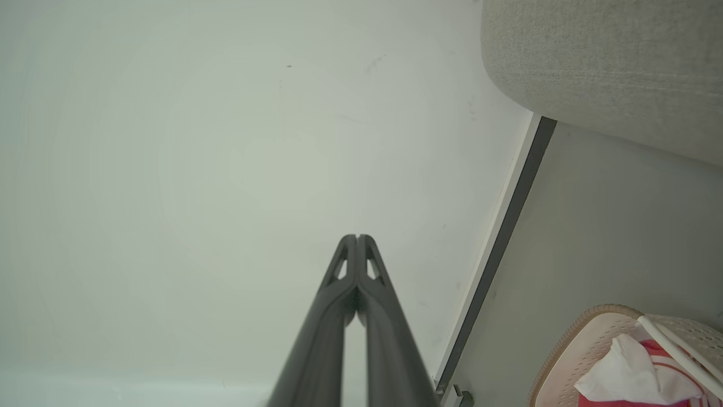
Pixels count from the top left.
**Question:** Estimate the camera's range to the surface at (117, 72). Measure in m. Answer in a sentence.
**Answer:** I'd estimate 0.498 metres.

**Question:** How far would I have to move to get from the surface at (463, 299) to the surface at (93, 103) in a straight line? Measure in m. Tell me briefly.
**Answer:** roughly 1.039 metres

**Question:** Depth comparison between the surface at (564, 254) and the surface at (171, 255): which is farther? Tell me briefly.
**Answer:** Farther: the surface at (171, 255)

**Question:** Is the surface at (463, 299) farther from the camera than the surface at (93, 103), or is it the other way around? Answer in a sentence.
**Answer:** The surface at (463, 299) is more distant.

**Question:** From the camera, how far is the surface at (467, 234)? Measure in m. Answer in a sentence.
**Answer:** I'd say 0.748 metres.

